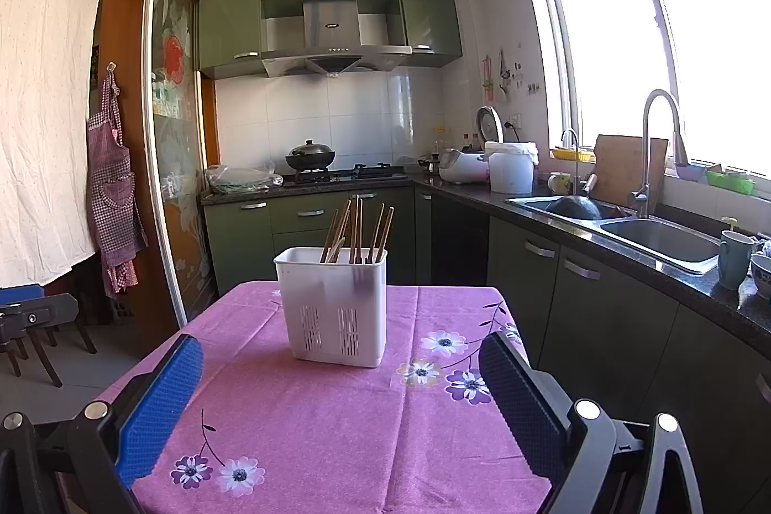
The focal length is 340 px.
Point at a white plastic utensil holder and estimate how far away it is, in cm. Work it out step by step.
Location: (335, 306)
Edges: (282, 306), (386, 308)
Size in the image = √((386 − 282)² + (308 − 306)²) = 104 px
Actual size ≈ 14.1 cm
Depth = focal length × actual size / size in the image = 340 × 14.1 / 104 = 46.1 cm
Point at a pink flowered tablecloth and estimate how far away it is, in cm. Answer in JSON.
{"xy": [340, 433], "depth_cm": 34.1}
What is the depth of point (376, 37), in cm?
222.0
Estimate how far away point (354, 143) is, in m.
2.445
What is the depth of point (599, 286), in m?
0.607
